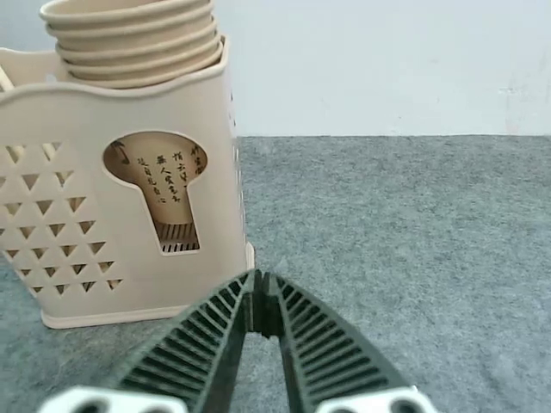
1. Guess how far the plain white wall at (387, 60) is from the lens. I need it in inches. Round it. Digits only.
16
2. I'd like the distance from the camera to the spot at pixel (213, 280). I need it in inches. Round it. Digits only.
10
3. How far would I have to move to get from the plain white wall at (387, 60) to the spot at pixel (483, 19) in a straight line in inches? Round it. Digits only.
4
